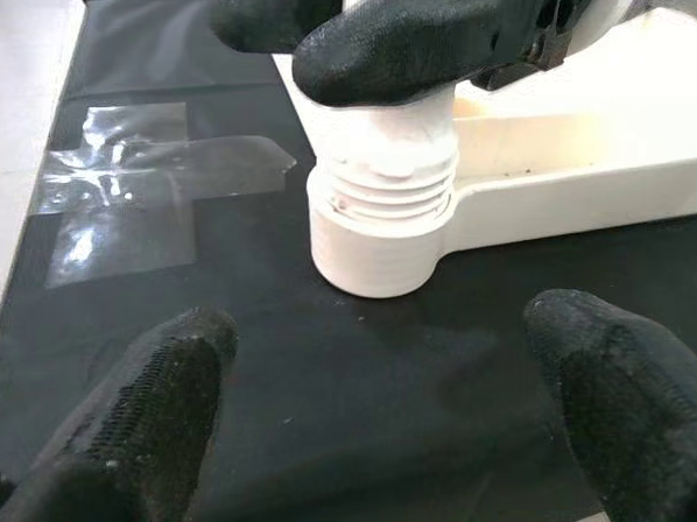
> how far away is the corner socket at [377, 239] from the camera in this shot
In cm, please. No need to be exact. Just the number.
16
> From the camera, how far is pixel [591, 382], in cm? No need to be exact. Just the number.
7
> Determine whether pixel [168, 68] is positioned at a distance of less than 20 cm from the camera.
No
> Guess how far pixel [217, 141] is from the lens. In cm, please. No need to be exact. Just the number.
27
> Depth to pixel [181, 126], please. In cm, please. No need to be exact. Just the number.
28
